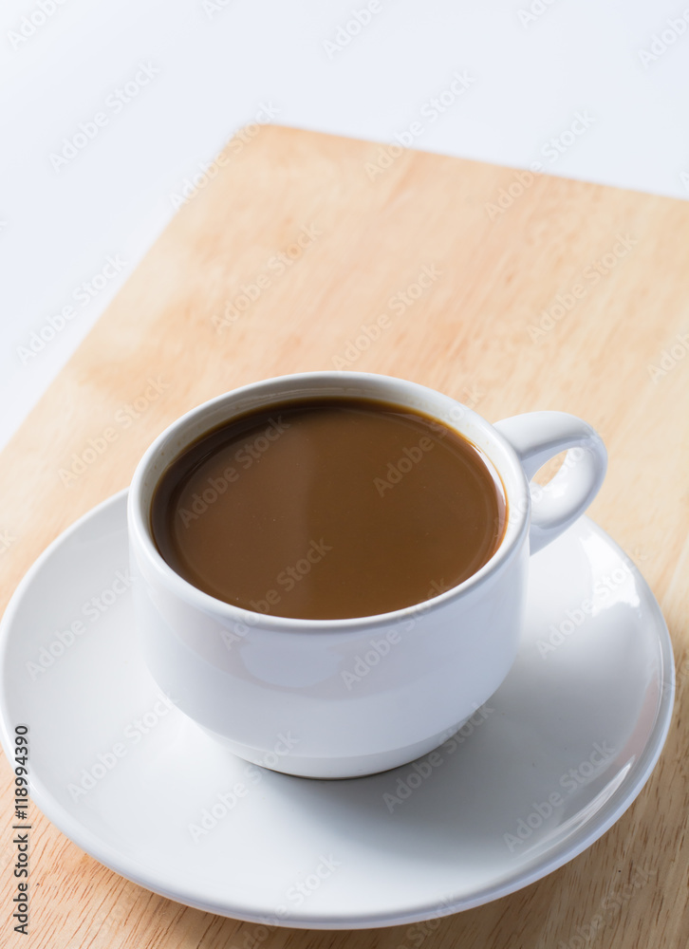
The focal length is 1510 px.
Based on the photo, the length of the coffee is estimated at 3 inches.
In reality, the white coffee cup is 3 inches wide.
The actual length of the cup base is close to 2 inches.
